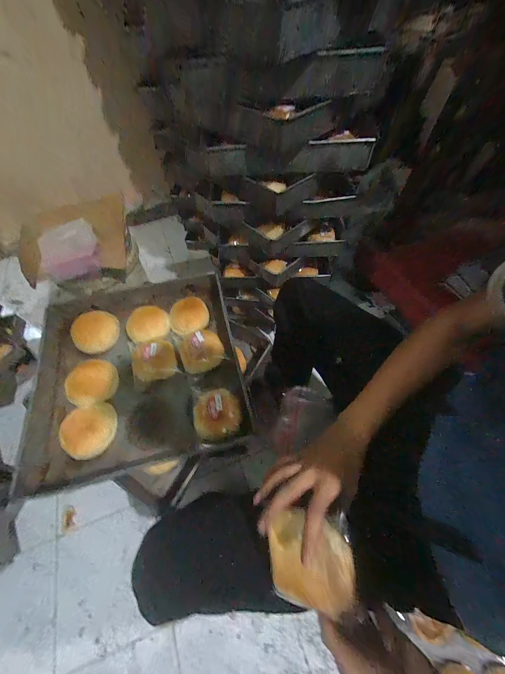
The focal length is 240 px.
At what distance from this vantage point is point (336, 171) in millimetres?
576

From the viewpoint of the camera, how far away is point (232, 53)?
0.373m

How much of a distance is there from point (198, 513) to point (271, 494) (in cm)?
17.7

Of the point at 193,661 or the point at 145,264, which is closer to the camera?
the point at 193,661

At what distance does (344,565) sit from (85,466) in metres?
0.445

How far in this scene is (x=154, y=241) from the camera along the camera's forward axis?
1620mm

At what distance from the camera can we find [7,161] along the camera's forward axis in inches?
41.51

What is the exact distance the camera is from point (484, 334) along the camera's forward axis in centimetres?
31.7

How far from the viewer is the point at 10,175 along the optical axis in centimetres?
109.6

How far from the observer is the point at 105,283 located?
77.6 cm

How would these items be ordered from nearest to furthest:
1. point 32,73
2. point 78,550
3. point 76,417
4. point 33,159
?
point 76,417, point 78,550, point 32,73, point 33,159

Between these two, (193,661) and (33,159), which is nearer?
(193,661)

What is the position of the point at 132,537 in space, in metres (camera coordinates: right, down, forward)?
(-0.355, 0.594, 0.656)

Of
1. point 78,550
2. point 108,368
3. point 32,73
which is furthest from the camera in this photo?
point 32,73

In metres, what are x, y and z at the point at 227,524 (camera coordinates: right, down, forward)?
(-0.043, 0.313, 0.377)

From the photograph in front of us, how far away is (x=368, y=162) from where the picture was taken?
0.557 meters

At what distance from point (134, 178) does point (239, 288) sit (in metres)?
0.850

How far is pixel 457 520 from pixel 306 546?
0.189m

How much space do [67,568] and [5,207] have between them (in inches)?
63.32

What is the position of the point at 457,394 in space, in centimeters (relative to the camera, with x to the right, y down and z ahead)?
(28.0, 8.1, 33.1)

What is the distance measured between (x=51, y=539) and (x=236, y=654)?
0.593m

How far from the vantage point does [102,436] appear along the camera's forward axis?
16.90 inches

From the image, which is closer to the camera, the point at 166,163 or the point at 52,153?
the point at 166,163
